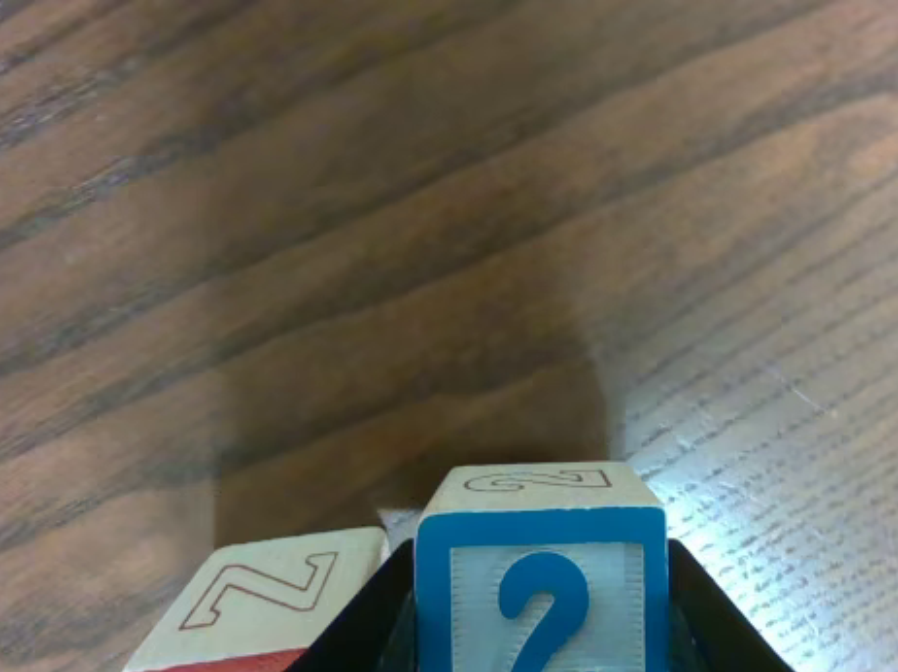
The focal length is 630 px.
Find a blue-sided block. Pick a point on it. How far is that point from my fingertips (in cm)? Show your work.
Where the fingertips would meet: pixel (531, 574), depth ~ 9.5 cm
Blue-sided block: pixel (543, 579), depth ~ 7.8 cm
Forward = object depth - fingertip depth = 7.8 - 9.5 = -1.7 cm
Right of the fingertips ~ 0.2 cm
Down from the fingertips ~ -0.5 cm
Total distance = sqrt(forward**2 + right**2 + down**2) = sqrt((-1.7)**2 + 0.2**2 + (-0.5)**2) = 1.8 cm
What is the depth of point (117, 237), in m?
0.094
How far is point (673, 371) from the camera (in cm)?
10.6
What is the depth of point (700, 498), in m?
0.112
